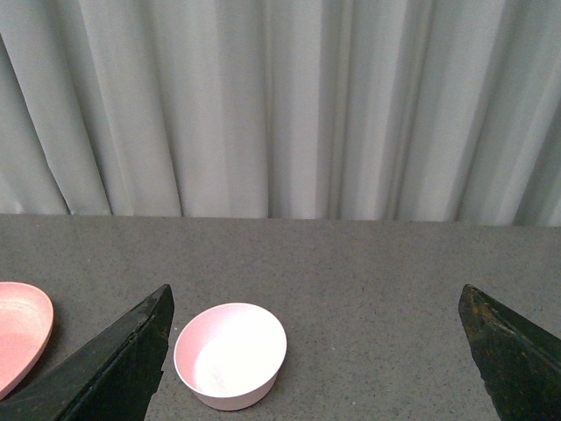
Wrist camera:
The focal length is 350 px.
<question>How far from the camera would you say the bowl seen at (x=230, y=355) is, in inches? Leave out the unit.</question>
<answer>16.6</answer>
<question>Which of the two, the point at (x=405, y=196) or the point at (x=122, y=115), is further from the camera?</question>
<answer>point at (x=405, y=196)</answer>
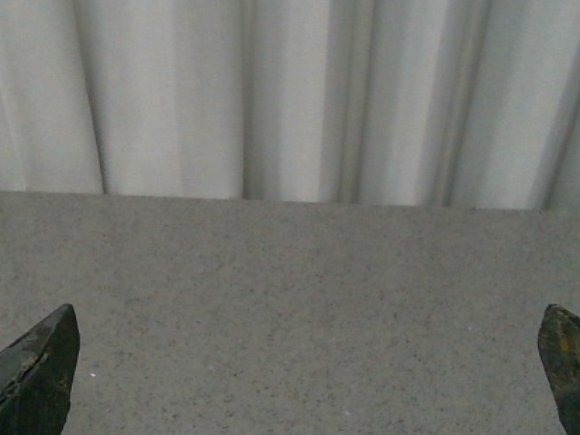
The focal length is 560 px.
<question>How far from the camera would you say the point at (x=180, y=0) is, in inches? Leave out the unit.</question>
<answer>21.4</answer>
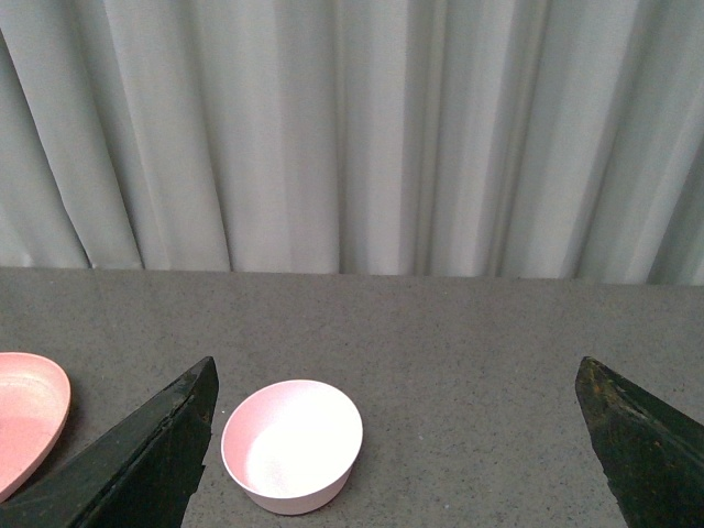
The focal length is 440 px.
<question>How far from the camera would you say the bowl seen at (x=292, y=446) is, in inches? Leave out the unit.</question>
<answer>16.6</answer>
